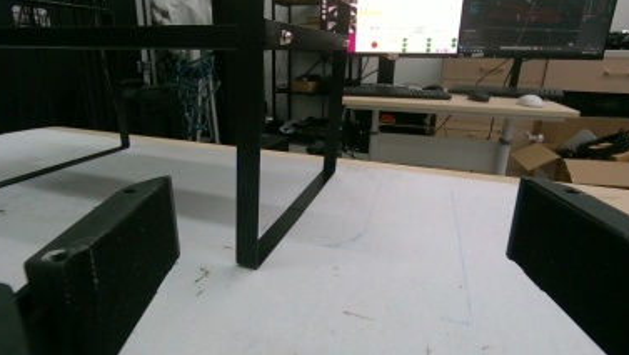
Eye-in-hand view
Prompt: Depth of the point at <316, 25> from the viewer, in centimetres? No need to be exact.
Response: It's 300cm away.

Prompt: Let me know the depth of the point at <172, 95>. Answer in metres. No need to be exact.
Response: Looks like 1.83m.

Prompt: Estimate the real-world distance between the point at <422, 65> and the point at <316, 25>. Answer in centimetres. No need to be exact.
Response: Straight line: 94cm.

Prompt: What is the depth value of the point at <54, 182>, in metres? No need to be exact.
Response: Roughly 0.37m.

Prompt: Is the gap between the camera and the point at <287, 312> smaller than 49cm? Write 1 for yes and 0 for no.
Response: 1

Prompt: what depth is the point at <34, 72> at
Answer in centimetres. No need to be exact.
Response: Maybe 127cm.

